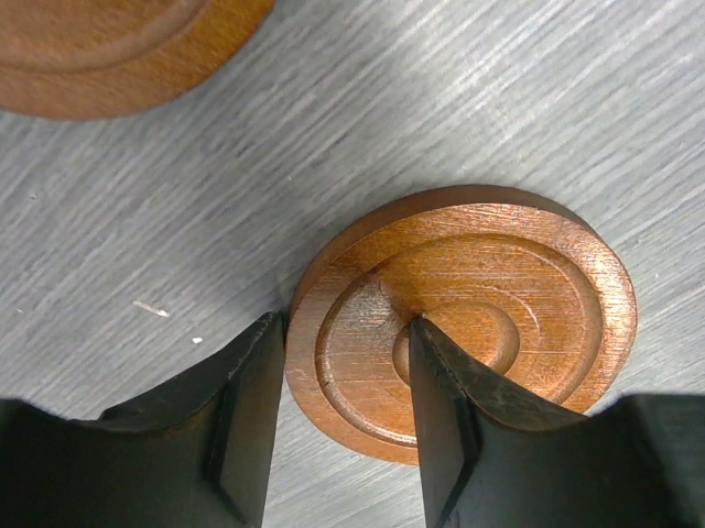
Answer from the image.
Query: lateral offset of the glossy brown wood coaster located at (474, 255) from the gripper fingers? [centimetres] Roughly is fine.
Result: right 4
